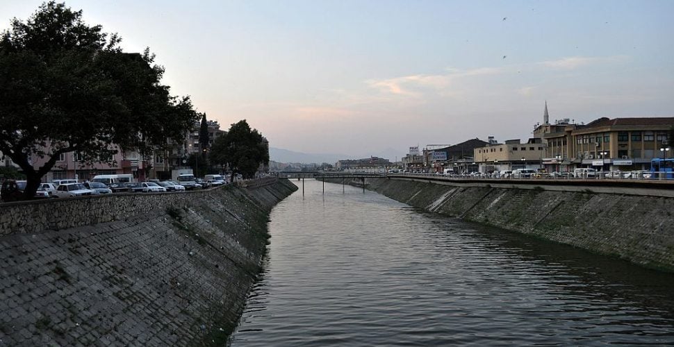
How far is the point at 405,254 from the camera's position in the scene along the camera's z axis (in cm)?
4619

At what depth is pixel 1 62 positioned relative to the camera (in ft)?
75.5

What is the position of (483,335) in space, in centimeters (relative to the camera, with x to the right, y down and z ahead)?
(667, 737, 2428)

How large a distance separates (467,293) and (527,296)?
3.40 m

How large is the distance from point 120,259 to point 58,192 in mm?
27205

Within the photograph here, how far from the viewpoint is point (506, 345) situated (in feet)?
75.3

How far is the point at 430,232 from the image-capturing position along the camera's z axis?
61094mm

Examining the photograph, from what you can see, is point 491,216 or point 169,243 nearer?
point 169,243

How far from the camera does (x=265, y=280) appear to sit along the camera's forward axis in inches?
1415

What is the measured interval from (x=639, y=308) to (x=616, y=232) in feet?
55.6

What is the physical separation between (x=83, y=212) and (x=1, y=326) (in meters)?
11.7

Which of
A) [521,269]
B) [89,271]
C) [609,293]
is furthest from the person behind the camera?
[521,269]

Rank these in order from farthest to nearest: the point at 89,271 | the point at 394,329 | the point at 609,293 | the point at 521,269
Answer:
the point at 521,269 → the point at 609,293 → the point at 394,329 → the point at 89,271

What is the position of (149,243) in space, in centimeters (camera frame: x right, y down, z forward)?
(-1044, 392, 2970)

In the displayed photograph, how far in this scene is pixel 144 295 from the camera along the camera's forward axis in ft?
74.1

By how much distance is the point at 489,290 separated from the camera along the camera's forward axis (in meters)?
32.8

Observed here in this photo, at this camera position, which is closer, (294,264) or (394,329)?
(394,329)

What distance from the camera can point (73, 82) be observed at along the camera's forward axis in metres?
24.1

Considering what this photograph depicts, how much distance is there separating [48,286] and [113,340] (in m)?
2.88

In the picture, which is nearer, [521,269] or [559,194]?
[521,269]

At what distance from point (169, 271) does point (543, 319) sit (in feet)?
62.2

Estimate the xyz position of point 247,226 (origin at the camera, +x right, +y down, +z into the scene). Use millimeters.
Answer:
(-9684, 5765, 58000)

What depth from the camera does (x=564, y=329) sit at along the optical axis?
987 inches
